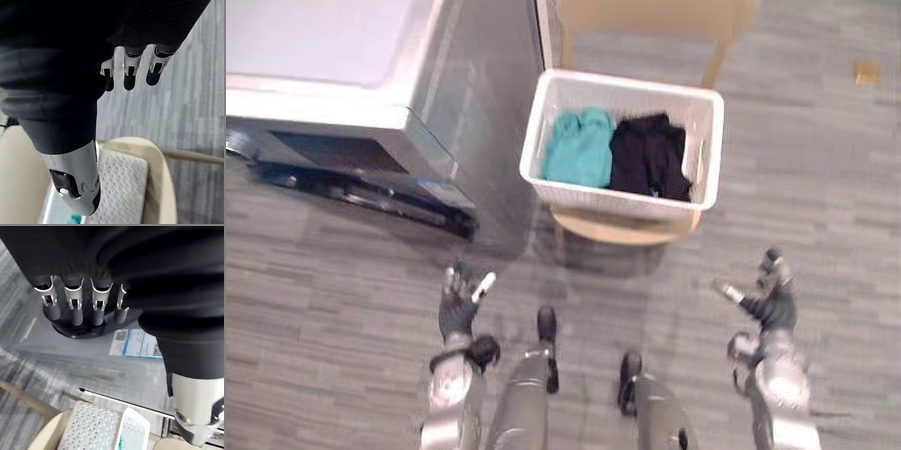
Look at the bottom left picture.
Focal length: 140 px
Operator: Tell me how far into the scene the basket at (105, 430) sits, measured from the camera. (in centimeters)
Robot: Approximately 27cm.
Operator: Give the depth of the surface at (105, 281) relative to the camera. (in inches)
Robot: Around 4in.
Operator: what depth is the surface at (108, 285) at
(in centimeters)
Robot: 13cm.
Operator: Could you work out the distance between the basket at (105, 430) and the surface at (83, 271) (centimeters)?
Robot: Around 28cm, point to point.
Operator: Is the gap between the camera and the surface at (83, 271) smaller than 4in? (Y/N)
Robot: Y
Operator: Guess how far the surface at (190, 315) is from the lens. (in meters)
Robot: About 0.07m from the camera.
